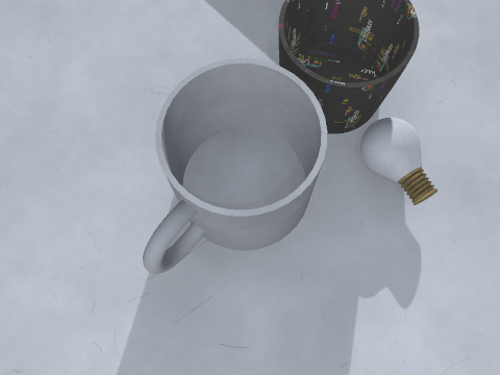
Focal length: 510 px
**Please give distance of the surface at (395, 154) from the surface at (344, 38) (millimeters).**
97 mm

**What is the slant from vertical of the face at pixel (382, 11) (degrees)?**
3 deg

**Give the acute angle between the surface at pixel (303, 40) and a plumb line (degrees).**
4 deg

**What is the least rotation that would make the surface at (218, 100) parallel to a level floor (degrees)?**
90 deg

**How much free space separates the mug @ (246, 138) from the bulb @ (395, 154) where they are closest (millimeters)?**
32 mm

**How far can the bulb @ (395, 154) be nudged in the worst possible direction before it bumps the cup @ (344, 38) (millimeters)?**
6 mm

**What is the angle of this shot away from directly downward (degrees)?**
18 deg

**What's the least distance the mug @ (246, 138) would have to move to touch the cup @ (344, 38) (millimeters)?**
10 mm

